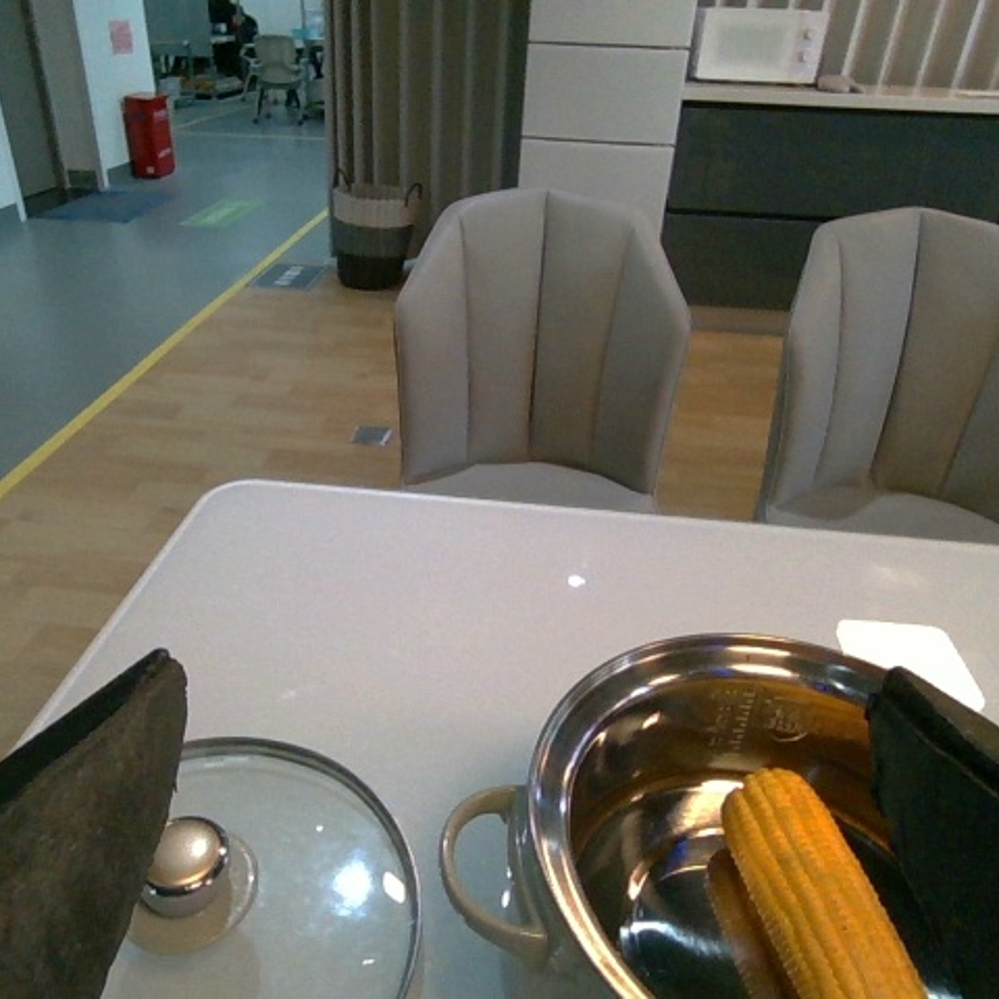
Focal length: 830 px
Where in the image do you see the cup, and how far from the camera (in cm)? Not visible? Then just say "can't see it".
can't see it
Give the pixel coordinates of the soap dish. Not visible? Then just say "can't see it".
can't see it
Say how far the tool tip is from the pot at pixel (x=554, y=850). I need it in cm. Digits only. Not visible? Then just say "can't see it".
27.4
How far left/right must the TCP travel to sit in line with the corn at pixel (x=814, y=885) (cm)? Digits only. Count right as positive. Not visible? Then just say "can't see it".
14.0
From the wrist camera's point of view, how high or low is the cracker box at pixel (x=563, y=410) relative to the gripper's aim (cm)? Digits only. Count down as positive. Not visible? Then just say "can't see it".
can't see it
